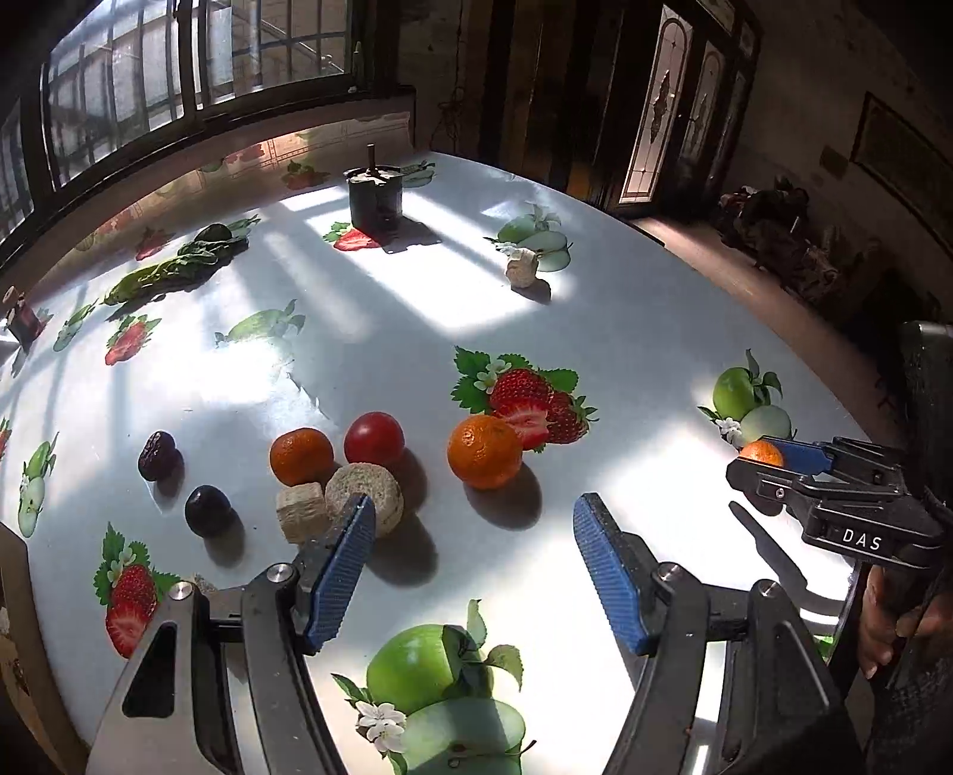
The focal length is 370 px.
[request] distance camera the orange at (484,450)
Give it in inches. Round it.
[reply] 6 in
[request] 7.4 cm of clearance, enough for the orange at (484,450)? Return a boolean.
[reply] True
